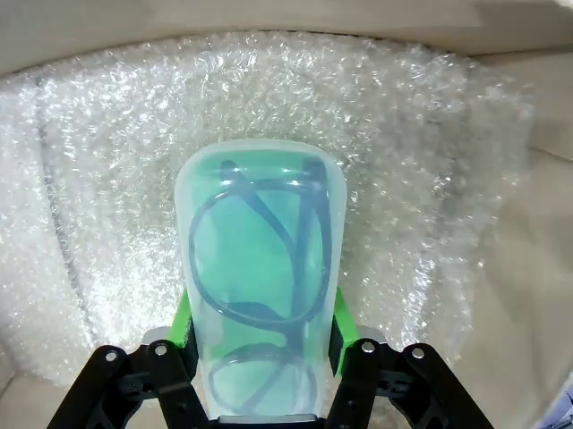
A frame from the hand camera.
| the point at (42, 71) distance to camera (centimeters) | 11.0 |
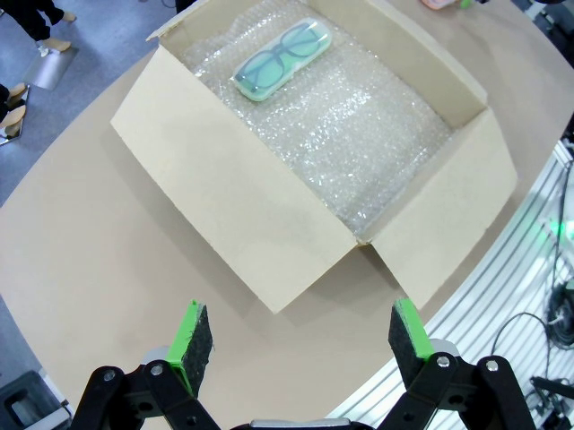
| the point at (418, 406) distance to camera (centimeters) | 7.2 |
